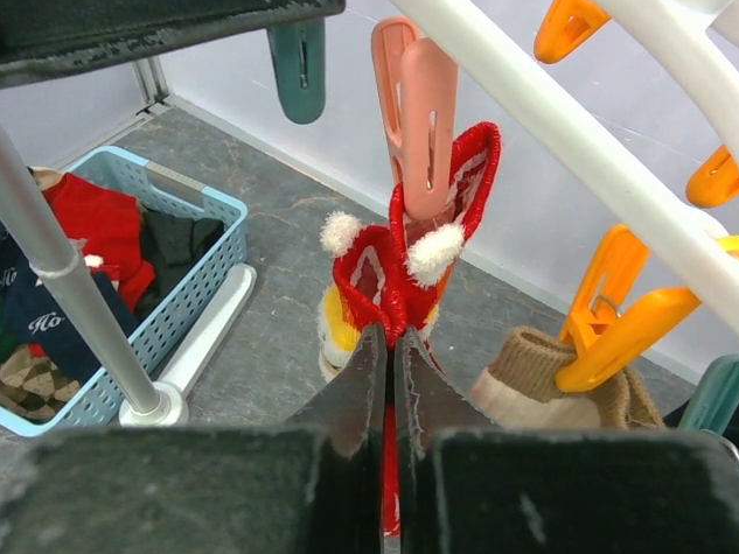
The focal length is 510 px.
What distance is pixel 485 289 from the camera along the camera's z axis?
62.6cm

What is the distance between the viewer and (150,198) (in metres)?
0.623

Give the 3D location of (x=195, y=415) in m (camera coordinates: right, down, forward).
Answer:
(-0.172, 0.138, 0.511)

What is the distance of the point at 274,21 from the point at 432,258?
7.1cm

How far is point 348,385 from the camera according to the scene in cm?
9.6

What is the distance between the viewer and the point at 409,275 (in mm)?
150

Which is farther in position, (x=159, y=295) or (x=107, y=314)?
(x=159, y=295)

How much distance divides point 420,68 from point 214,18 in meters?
0.049

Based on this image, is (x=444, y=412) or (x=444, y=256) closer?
(x=444, y=412)

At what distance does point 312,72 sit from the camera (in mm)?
153

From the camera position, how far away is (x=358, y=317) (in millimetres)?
156

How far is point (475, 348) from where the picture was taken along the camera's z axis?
22.66 inches

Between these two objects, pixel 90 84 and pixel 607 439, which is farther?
pixel 90 84

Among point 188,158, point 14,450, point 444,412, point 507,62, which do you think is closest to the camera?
point 444,412

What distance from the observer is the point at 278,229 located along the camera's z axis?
0.661m

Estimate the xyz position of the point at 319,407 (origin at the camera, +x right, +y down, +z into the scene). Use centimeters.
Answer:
(-0.8, 2.2, 8.6)

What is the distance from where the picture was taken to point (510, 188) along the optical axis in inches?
22.65

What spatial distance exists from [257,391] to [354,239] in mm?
403

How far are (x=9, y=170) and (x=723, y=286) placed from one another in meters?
0.288

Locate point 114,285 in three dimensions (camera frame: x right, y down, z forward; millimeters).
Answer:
(-248, 8, 506)

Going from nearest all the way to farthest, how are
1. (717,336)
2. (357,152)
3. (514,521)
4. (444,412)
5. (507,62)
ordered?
(514,521), (444,412), (507,62), (717,336), (357,152)

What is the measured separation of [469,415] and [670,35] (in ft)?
0.350

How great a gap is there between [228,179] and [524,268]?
0.418 metres
